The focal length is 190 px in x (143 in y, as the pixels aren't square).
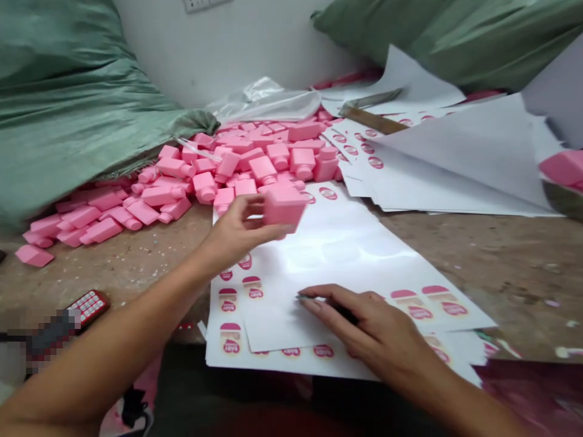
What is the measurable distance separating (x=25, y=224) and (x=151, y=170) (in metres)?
0.36

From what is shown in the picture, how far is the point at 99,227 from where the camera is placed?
296 mm

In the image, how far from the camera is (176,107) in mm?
612

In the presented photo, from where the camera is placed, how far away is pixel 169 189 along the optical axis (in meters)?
0.33

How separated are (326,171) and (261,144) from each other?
0.569 ft

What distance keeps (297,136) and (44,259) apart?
69.2cm

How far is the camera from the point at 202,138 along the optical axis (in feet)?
1.39

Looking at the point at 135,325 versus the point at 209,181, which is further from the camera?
the point at 209,181

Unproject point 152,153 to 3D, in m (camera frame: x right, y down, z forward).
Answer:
(-0.305, -0.206, 0.359)

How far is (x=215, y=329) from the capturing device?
225mm

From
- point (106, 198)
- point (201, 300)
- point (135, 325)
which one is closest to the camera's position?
point (135, 325)

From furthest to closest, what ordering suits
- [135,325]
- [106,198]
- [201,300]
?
[106,198], [201,300], [135,325]

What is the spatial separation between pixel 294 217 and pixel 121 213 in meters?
0.37

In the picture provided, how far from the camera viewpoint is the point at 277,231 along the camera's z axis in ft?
0.69

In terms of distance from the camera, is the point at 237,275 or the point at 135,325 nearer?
the point at 135,325

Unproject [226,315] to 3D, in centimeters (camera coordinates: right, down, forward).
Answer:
(-8.1, 17.0, 24.0)

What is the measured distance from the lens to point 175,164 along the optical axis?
33.4 cm

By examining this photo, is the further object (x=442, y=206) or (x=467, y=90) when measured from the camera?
(x=467, y=90)

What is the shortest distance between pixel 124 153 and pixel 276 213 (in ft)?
1.25

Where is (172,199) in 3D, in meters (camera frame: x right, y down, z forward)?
(-0.232, -0.053, 0.333)

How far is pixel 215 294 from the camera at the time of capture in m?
0.26

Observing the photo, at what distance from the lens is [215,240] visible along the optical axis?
185 millimetres

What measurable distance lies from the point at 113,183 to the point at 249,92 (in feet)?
2.65
